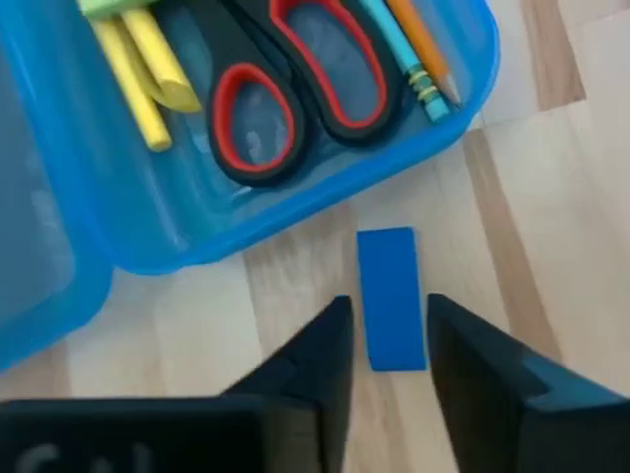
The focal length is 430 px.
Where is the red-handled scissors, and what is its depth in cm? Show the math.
Pixel: (244, 67)
Opposite edges: (208, 97), (379, 28)
Span in pixels = sqrt((379 - 208)^2 + (97 - 28)^2) = 184 px
Actual span: about 6.4 cm
Distance from the camera = focal length * actual span / span in pixels = 430 * 6.4 / 184 = 15.0 cm
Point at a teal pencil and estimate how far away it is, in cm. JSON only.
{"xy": [421, 84], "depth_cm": 13.9}
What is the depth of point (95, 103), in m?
0.161
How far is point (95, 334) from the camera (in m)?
0.168
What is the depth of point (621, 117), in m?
0.128
